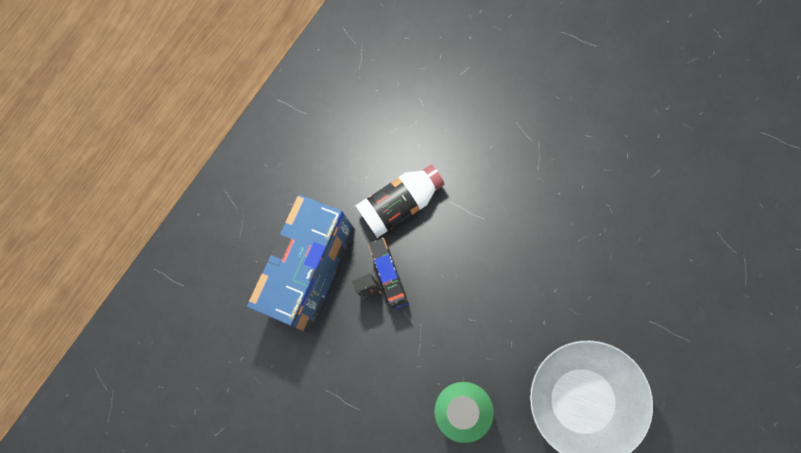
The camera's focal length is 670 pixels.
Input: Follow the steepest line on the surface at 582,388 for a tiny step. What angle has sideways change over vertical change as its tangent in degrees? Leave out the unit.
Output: 90
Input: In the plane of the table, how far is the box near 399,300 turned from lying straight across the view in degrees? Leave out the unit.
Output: 70
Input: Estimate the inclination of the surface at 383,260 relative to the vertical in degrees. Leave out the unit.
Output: 90
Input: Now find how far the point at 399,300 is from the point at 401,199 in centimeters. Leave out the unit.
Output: 12.0
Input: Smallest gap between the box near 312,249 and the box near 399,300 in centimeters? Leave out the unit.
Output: 3.3
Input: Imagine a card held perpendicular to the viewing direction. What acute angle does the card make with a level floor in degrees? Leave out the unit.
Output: 16
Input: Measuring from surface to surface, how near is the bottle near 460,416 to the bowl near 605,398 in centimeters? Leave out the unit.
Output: 4.1
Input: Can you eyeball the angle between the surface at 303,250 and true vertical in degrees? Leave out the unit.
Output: 90
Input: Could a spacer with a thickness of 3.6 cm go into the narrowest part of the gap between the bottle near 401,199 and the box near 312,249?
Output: No.
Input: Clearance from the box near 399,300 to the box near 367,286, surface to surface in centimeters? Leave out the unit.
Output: 0.7
